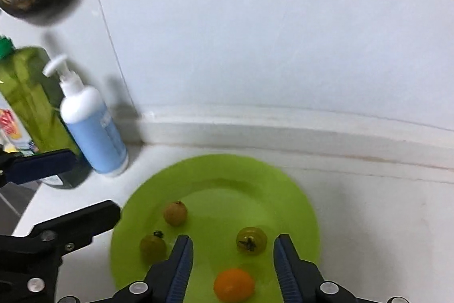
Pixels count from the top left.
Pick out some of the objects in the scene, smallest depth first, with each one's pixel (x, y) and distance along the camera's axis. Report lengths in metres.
- yellow fruit: [250, 240], 0.223 m
- yellow fruit: [153, 247], 0.229 m
- blue white pump bottle: [84, 111], 0.247 m
- yellow fruit: [175, 214], 0.256 m

